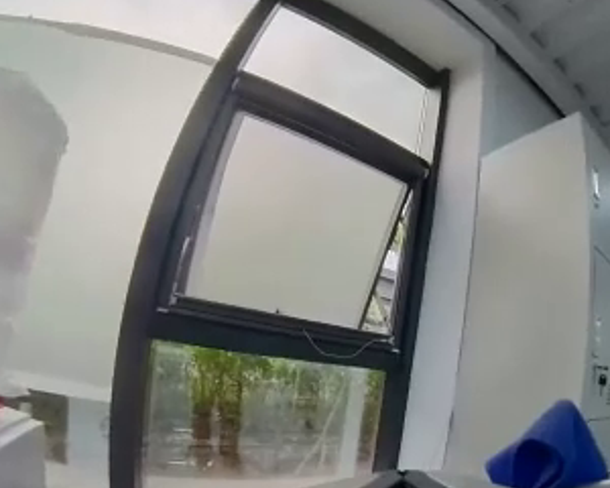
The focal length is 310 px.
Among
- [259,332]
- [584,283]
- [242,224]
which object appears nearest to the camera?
[584,283]

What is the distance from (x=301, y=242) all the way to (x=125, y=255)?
64.3 cm

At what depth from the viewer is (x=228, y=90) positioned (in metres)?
1.12

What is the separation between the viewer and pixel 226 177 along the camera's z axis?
1.23 meters

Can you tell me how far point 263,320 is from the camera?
3.179 ft

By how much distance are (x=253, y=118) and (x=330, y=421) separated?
49.31 inches

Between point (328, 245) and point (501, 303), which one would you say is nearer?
point (501, 303)

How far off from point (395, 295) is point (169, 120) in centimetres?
102.7

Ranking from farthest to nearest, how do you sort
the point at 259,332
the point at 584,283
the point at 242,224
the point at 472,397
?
the point at 242,224
the point at 259,332
the point at 472,397
the point at 584,283

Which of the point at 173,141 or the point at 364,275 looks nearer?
the point at 173,141

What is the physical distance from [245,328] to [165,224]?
378 mm

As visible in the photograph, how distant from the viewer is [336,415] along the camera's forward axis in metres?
1.16

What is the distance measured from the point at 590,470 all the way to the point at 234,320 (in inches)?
36.51

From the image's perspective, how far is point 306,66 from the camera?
1393mm

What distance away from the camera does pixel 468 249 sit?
3.243 ft

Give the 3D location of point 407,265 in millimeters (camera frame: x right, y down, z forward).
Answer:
(404, 76, 1192)

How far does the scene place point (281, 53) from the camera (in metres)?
1.36

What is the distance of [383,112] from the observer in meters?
1.48

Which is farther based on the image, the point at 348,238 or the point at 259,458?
the point at 348,238

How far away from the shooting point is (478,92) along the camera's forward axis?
1.27 m

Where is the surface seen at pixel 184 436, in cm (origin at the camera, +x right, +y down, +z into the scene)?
(-48.2, 65.4, 99.9)

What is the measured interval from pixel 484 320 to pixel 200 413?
1.05 m

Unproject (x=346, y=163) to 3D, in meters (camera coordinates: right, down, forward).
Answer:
(0.169, -0.351, 1.368)
